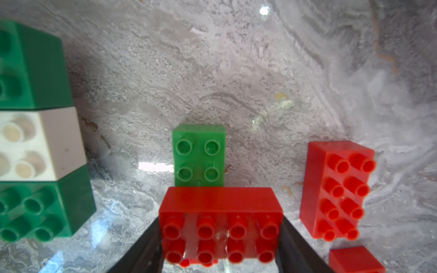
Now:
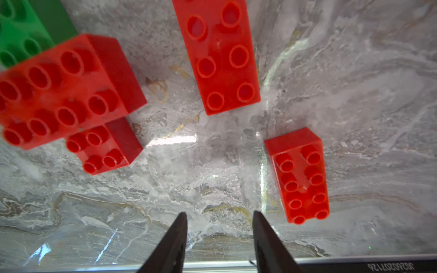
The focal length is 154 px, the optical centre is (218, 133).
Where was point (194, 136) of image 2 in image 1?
hidden
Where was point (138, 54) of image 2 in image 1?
[261, 172]
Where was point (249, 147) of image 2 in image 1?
[316, 252]
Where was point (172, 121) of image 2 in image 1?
hidden
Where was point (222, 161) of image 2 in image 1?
hidden
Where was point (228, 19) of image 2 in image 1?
[356, 189]
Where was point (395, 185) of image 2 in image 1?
out of view
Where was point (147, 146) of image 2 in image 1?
hidden
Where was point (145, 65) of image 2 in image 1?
[263, 180]
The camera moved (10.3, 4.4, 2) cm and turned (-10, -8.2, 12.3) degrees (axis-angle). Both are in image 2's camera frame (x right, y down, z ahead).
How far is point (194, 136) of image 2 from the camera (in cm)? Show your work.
In image 1: hidden, so can't triangulate
Depth: about 11.6 cm
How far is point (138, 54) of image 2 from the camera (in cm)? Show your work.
In image 1: (261, 172)
Lens distortion: small, but non-square pixels can throw off triangulation
Depth: about 9.5 cm
